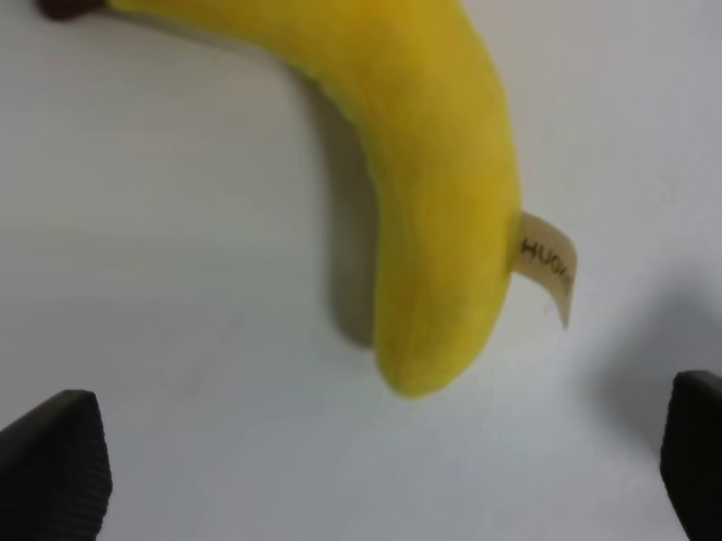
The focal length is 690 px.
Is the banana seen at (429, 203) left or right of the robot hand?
Looks like right.

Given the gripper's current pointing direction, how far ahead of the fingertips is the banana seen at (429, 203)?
That'd be 8.6cm.

